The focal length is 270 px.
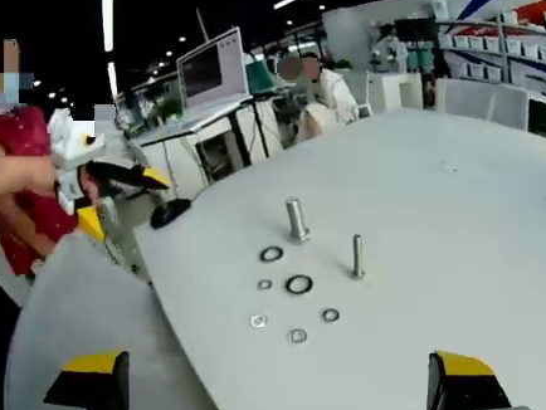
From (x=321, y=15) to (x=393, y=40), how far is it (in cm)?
146.2

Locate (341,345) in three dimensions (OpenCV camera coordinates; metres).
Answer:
(0.067, 0.133, 0.225)

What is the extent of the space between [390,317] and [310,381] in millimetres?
105

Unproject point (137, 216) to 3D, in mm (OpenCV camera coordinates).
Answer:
(-1511, 99, 2725)

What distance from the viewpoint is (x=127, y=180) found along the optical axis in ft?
1.156

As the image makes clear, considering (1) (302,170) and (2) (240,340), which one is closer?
(2) (240,340)

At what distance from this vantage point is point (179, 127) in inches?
28.76

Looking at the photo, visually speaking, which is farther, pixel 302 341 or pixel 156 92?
pixel 156 92

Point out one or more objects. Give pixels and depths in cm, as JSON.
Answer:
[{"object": "bolts", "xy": [295, 216], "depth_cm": 36.5}]

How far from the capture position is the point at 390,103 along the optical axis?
3.067 metres

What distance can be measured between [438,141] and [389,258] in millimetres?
522

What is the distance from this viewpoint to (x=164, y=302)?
0.336m

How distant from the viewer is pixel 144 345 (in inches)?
10.61

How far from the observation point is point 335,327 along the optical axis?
0.246 meters

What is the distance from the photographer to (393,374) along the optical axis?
7.18 inches

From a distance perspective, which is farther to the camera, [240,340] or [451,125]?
[451,125]

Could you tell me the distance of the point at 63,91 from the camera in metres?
3.376

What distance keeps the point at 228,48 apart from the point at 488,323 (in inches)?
36.51
